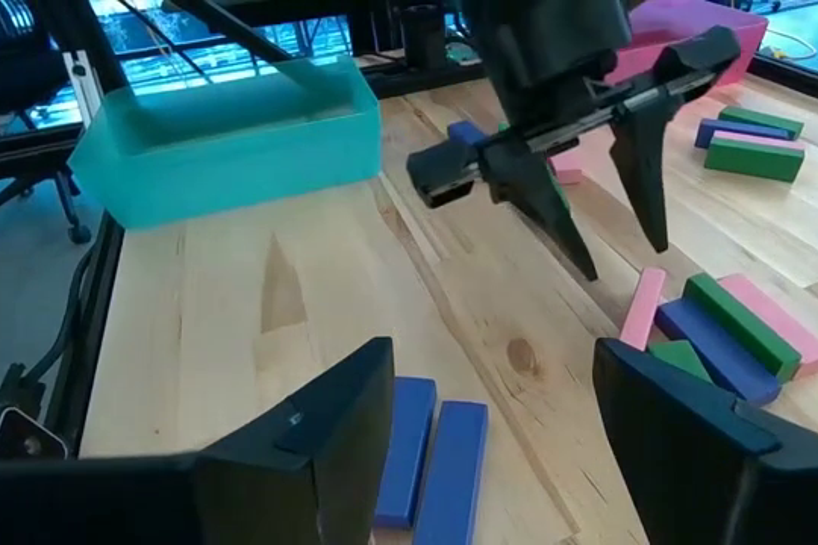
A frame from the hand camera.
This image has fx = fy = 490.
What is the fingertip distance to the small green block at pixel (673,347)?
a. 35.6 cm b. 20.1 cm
b. 20.1 cm

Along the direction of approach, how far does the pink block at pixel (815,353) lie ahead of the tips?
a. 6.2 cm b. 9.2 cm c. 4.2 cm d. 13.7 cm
d. 13.7 cm

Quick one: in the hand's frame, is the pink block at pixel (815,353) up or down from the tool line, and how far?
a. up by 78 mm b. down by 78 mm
b. down by 78 mm

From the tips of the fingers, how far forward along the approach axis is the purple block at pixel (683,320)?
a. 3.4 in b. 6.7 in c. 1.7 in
b. 6.7 in

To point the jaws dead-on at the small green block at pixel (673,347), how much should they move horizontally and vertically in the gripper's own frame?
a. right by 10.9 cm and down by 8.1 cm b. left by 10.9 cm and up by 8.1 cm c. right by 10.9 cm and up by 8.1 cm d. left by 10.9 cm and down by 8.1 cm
a. right by 10.9 cm and down by 8.1 cm

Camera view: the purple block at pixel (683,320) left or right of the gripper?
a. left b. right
b. right

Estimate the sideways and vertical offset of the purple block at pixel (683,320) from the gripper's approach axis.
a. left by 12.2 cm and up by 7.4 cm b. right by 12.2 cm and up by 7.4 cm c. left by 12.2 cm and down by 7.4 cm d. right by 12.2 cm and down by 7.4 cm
d. right by 12.2 cm and down by 7.4 cm

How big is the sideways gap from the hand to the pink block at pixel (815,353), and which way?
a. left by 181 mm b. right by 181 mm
b. right by 181 mm

